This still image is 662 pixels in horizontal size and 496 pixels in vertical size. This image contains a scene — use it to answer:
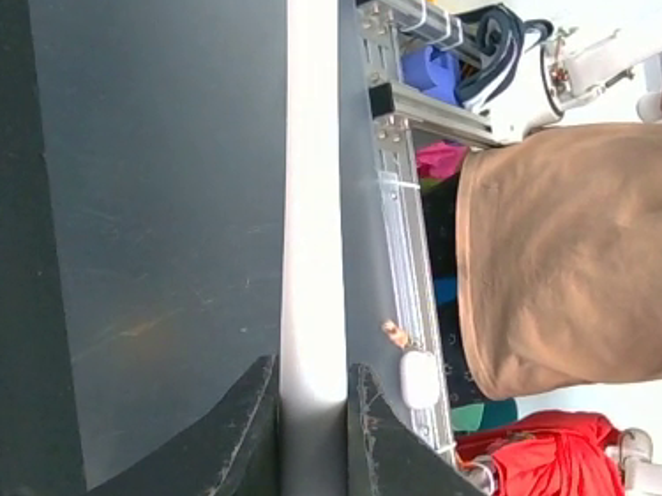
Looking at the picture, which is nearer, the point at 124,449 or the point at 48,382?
the point at 48,382

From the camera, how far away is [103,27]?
1.478 feet

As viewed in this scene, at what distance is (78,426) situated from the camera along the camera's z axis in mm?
384

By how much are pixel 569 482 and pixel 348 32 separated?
0.589m

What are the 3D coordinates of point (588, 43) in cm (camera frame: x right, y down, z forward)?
(33.3, -26.4, 90.8)

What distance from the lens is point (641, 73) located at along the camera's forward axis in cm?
94.6

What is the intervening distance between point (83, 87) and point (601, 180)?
636 mm

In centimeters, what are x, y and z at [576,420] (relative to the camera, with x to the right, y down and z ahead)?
(32.9, 23.1, 90.9)

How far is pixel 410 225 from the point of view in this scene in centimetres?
74.1

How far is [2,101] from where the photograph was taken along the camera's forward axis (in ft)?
1.259

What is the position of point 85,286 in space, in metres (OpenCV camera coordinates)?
(-0.143, 0.023, 0.405)

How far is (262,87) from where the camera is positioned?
1.889 feet

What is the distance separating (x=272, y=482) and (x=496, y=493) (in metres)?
0.725

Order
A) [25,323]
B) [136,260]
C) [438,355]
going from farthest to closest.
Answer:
[438,355] → [136,260] → [25,323]

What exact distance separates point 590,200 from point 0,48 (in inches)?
26.73

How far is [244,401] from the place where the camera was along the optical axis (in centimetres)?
11.3

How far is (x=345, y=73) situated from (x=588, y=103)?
411 mm

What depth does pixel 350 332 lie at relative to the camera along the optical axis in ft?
2.022

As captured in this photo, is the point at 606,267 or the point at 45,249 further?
the point at 606,267

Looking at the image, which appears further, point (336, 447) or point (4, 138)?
point (4, 138)

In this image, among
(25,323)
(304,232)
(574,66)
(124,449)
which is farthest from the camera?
(574,66)

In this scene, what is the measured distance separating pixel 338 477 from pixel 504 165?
83.8 centimetres

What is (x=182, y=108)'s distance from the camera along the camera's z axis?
0.496 meters
